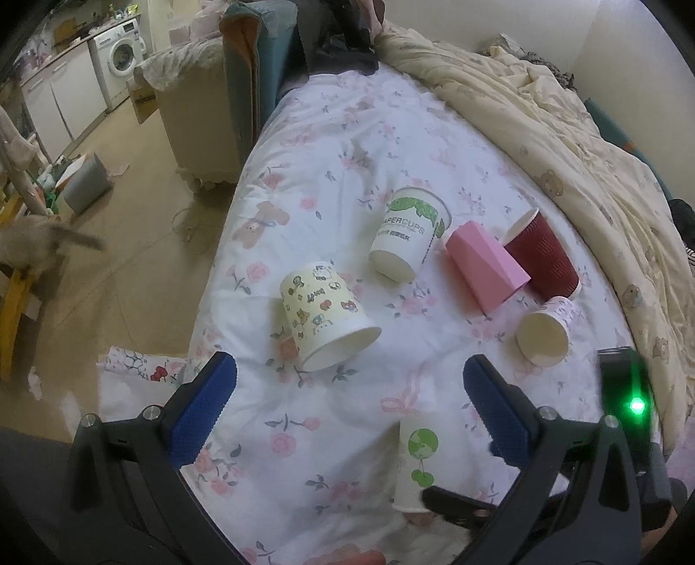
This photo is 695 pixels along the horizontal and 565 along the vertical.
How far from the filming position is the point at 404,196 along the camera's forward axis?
0.260 metres

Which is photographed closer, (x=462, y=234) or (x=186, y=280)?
(x=462, y=234)

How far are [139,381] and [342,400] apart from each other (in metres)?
0.484

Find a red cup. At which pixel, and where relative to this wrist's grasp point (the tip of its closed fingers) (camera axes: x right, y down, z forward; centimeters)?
(542, 257), offset (24.1, -6.2, 13.9)

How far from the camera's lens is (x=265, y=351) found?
208 millimetres

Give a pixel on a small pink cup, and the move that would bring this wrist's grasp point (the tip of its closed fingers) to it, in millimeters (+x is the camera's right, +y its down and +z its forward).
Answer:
(547,332), offset (213, 23, 96)

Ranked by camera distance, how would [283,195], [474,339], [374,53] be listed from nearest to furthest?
1. [474,339]
2. [283,195]
3. [374,53]

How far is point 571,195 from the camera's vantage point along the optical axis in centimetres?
36.7

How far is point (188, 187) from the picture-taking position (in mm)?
873

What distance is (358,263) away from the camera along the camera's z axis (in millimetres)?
277

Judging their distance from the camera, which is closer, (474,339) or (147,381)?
(474,339)

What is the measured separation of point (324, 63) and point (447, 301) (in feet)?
2.120

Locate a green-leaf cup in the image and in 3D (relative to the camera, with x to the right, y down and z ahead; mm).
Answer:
[406, 234], at (52, -41, 239)

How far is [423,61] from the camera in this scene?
0.541 metres

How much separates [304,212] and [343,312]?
141mm

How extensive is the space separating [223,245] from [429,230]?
0.213 meters

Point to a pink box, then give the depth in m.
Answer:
(486, 265), 0.252 m

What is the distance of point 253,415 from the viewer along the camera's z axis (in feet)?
0.596

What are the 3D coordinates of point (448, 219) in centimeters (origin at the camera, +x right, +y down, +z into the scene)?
(10.3, -6.2, 26.3)

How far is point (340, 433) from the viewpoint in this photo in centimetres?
19.4

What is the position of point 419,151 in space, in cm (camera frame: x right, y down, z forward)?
(11.5, -21.1, 39.5)

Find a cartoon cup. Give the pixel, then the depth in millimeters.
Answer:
(323, 314), 182 millimeters
